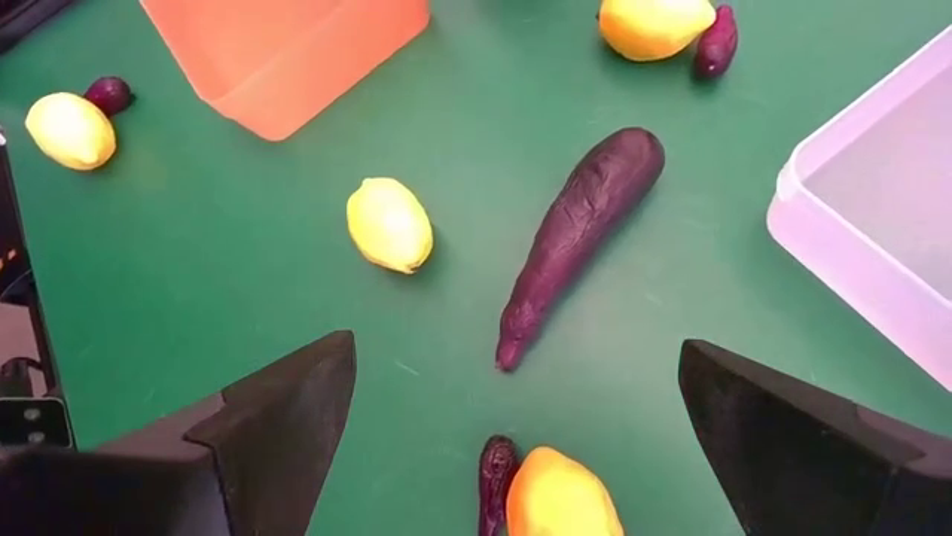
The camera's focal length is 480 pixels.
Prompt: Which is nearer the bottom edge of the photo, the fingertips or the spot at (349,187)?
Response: the fingertips

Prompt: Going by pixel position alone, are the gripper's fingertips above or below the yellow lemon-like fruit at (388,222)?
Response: below

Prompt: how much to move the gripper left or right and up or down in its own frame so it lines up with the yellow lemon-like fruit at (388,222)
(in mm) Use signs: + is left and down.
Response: [+66, +20]

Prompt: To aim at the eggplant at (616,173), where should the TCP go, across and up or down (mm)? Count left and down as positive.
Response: [-68, -11]

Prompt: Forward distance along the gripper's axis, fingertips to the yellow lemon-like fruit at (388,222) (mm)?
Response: 190

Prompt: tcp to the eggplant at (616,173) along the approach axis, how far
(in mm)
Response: 182

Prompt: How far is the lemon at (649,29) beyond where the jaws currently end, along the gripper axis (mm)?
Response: 242

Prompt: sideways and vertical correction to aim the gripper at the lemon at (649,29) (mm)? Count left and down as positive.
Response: [-97, -92]

